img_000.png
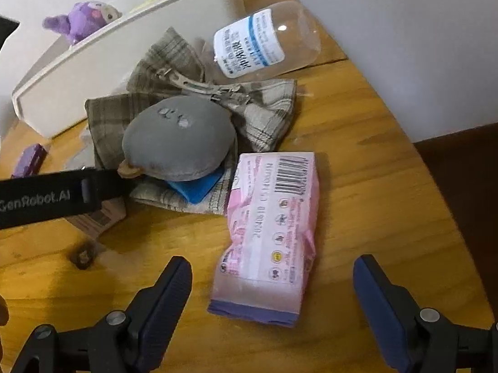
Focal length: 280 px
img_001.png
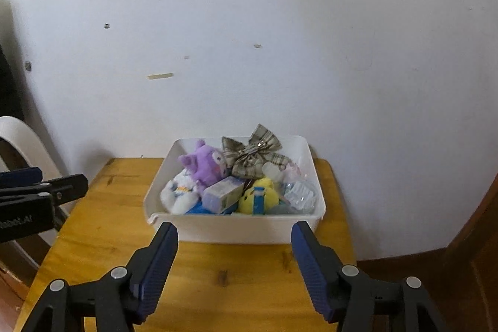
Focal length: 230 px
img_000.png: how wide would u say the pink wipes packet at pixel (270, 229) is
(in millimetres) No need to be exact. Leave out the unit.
43
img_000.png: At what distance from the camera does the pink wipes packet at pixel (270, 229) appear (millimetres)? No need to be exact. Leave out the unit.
126
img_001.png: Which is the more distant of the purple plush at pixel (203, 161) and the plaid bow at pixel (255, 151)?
plaid bow
